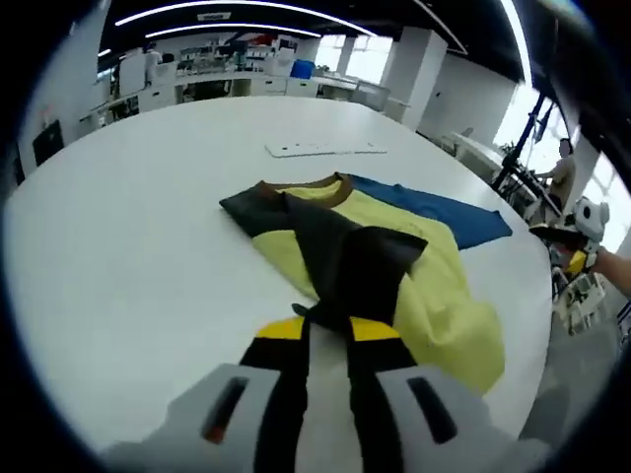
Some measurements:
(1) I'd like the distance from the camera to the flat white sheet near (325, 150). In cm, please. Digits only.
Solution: 39.7
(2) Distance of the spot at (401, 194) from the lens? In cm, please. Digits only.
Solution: 33.1
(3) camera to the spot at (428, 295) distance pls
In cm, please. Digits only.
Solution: 16.8
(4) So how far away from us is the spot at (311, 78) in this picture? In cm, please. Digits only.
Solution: 215.8
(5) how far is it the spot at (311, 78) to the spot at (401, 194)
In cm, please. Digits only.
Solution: 266.6
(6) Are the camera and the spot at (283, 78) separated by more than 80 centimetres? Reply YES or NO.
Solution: YES
